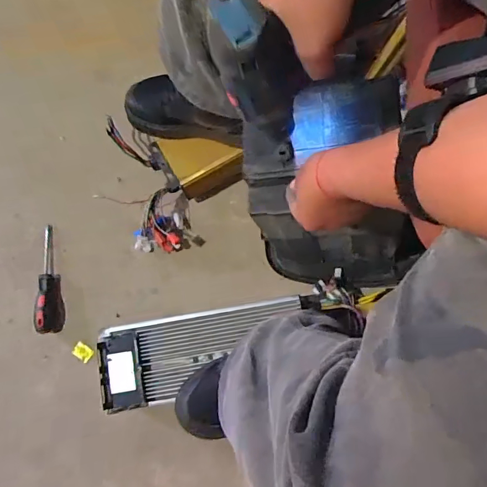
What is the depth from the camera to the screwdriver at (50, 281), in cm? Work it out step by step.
Opposite edges: (49, 225), (49, 333)
Real span across the line of sight: about 19.6 cm
Span in pixels = 333 - 225 = 108 px
Focal length: about 430 px
Depth = focal length * real span / span in pixels = 430 * 19.6 / 108 = 78.0 cm
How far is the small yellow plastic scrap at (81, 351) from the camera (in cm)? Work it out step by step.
Opposite edges: (74, 346), (91, 358)
Real span across the line of sight: about 3.8 cm
Span in pixels = sqrt((91 - 74)^2 + (358 - 346)^2) = 21 px
Depth = focal length * real span / span in pixels = 430 * 3.8 / 21 = 77.8 cm
